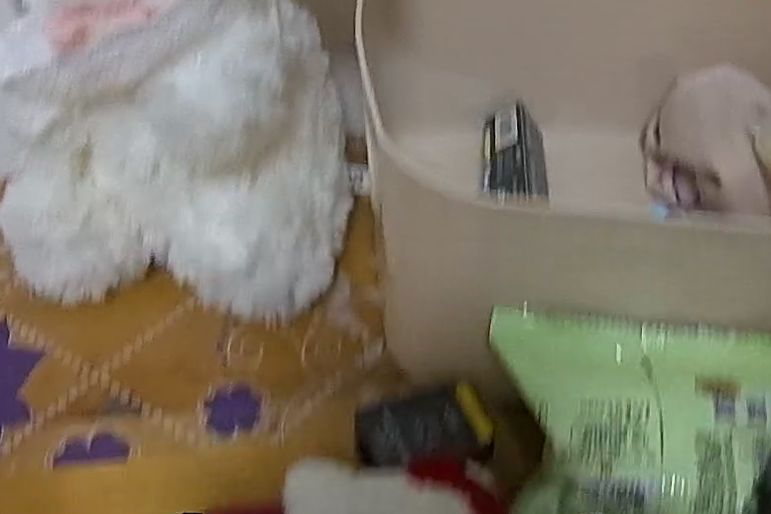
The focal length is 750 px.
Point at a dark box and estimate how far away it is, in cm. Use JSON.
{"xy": [514, 152], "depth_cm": 35.6}
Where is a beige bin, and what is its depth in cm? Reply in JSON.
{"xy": [595, 257], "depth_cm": 20.7}
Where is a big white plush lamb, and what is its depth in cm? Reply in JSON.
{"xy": [168, 48], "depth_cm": 23.2}
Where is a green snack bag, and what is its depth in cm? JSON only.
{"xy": [644, 417], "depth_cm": 21.6}
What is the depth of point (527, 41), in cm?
34.8
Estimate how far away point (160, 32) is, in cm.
22.8
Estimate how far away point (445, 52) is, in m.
0.35
